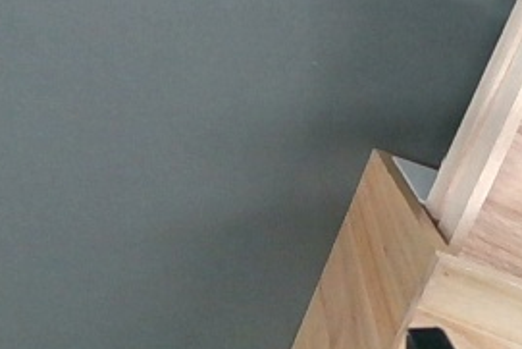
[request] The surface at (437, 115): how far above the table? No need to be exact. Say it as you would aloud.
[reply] Zero centimetres.
